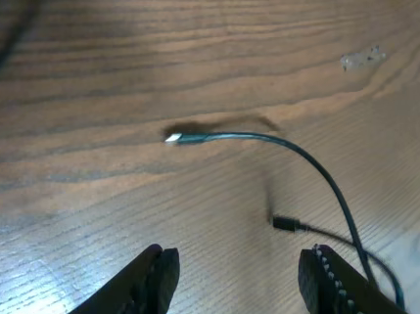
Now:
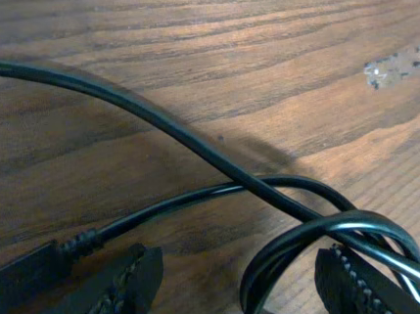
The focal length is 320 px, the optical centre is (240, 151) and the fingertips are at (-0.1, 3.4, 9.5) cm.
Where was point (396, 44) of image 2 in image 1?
[361, 45]
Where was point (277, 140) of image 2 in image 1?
[295, 90]
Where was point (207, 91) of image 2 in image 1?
[270, 61]
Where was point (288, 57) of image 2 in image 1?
[305, 47]
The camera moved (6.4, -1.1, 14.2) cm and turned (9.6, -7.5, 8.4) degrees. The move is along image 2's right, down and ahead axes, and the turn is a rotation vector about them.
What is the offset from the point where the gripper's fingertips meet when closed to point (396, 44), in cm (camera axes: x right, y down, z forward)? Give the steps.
In image 1: (361, 45)
Lens distortion: small
Corrected for the turn = (361, 45) rotated by (-9.6, 7.5, -8.4) degrees = (391, 78)
Shift in y = 78 - 44 = 34 px
Pixels from centre = 78 - 151 = -73 px
Depth = (focal length * move down - pixels from centre * move ahead) / shift = (320 * (-1.1) - (-73) * 14.2) / 34 = (-352 - (-1036.6)) / 34 = 684.6 / 34 = 20.1 cm
Right of the camera: about 10.0 cm
Down from the camera: about -6.8 cm
Offset = (right, down, depth) - fingertips = (10.0, -6.8, 20.1) - (-0.1, 3.4, 9.5) = (10.1, -10.2, 10.6) cm
Would closing now pinch that exact spot? no
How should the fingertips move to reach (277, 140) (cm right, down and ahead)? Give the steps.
In image 1: (295, 90)
Lens distortion: small
Corrected for the turn = (295, 90) rotated by (-9.6, 7.5, -8.4) degrees = (332, 133)
Shift in x = 332 - 277 = 55 px
Pixels from centre = 332 - 240 = 92 px
Depth = (focal length * move right - pixels from centre * move ahead) / shift = (320 * 6.4 - 92 * 14.2) / 55 = (2048 - 1306.4) / 55 = 741.6 / 55 = 13.5 cm
Right of the camera = (x - centre x) * depth / focal length = (277 - 240) * 13.5 / 320 = 1.6 cm
Down from the camera = (y - centre y) * depth / focal length = (140 - 151) * 13.5 / 320 = -0.5 cm
Offset = (right, down, depth) - fingertips = (1.6, -0.5, 13.5) - (-0.1, 3.4, 9.5) = (1.7, -3.9, 4.0) cm
Would closing now pinch that exact spot? no
